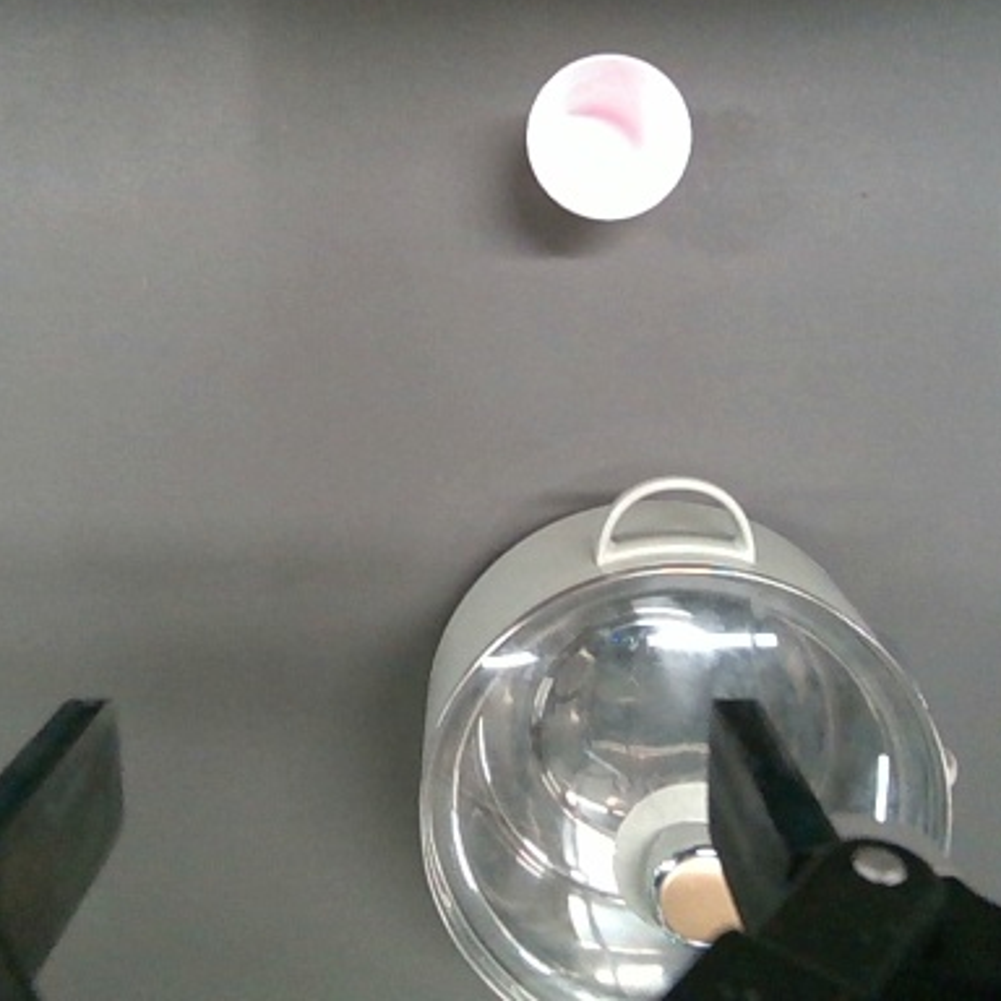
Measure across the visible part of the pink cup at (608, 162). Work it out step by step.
Real span ≈ 7.8 cm
Endpoints: (608, 56), (608, 220)
Span in the image = 220 - 56 = 164 px
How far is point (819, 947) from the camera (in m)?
0.092
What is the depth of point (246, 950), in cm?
61.2
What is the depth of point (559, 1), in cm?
54.9
